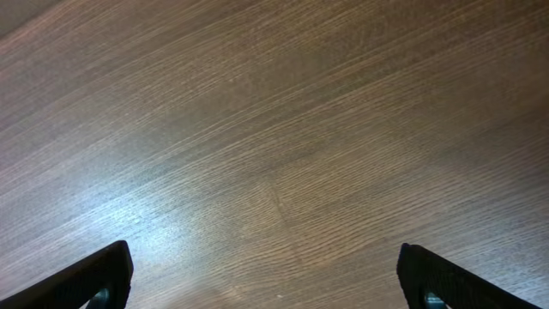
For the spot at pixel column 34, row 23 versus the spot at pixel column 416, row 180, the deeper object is the spot at pixel column 34, row 23.
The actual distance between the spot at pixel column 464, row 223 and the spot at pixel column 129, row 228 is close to 34.0 centimeters.
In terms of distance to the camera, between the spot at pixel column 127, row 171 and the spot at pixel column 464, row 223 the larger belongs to the spot at pixel column 127, row 171.
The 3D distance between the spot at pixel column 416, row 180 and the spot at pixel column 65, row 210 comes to 38.0 centimeters.
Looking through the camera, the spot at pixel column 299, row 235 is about 27.8 centimeters away.
